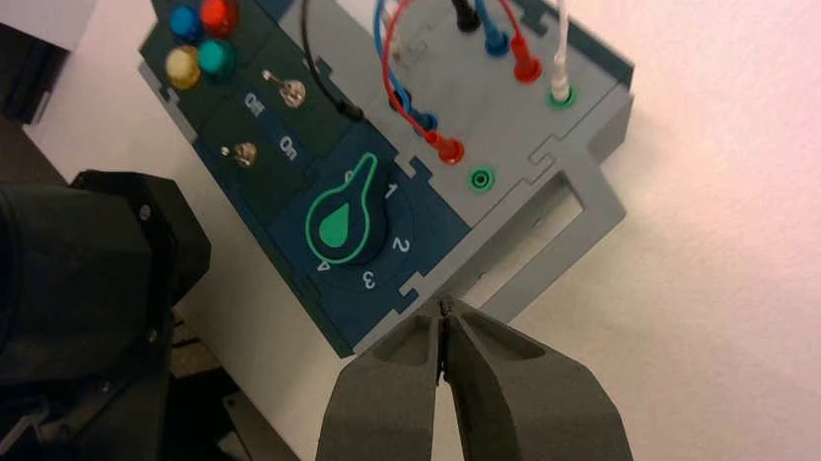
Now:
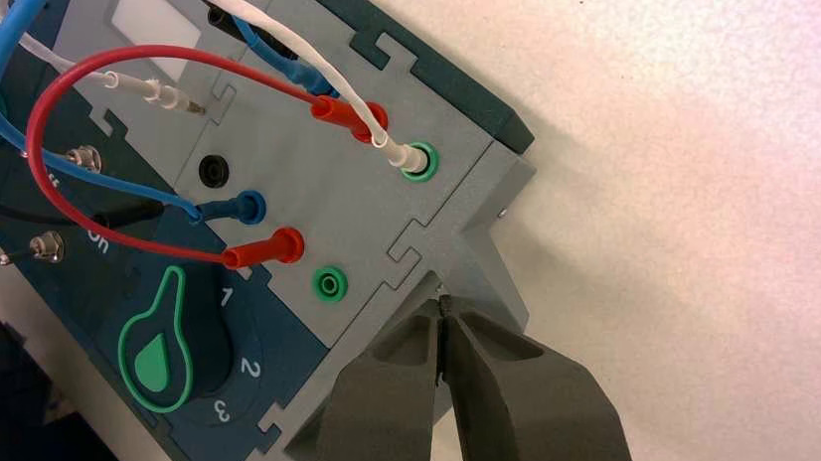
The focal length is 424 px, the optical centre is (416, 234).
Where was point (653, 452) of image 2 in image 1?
[803, 335]
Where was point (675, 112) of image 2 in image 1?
[793, 51]
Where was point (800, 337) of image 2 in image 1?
out of view
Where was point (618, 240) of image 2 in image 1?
[751, 153]
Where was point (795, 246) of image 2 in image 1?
out of view
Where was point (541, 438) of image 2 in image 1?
on the gripper
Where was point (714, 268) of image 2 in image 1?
out of view
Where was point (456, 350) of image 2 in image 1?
on the gripper
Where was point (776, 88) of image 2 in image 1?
out of view
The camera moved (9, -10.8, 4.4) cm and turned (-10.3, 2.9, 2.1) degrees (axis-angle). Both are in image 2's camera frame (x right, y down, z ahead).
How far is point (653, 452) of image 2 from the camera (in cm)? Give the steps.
Match in image 1: (803, 335)
Lens distortion: small
Without the rotation = (803, 335) rotated by (10.3, -2.9, -2.1) degrees = (759, 242)
Shift in y = 242 - 452 = -210 px
Pixels from centre = 242 - 234 = 8 px
Depth = (focal length × move down - pixels from centre × move ahead) / shift = (424 × (-10.8) - 8 × 4.4) / (-210) = (-4579.2 - 35.2) / (-210) = -4614.4 / (-210) = 22.0 cm
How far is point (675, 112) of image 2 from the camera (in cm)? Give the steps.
Match in image 1: (793, 51)
Lens distortion: small
Without the rotation = (793, 51) rotated by (10.3, -2.9, -2.1) degrees = (783, -52)
Shift in y = -52 - 112 = -164 px
Pixels from centre = -52 - 234 = -286 px
Depth = (focal length × move down - pixels from centre × move ahead) / shift = (424 × (-10.8) - (-286) × 4.4) / (-164) = (-4579.2 - (-1258.4)) / (-164) = -3320.8 / (-164) = 20.2 cm
